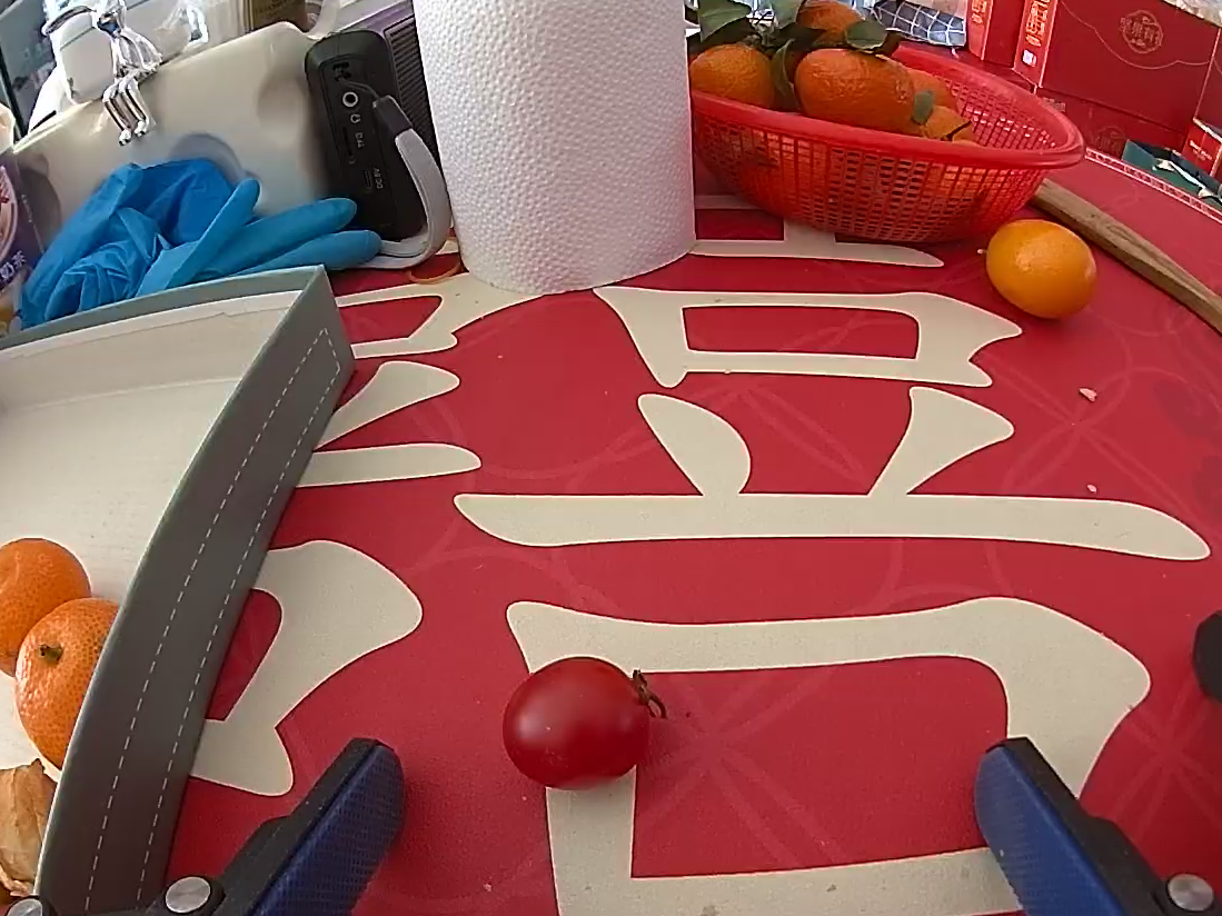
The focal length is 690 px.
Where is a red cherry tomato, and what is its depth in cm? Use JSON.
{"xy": [578, 716], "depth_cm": 10.1}
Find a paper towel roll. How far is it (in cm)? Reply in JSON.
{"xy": [553, 69], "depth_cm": 14.2}
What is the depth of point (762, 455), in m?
0.16
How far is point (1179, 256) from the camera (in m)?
0.25
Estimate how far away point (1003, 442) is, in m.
0.16
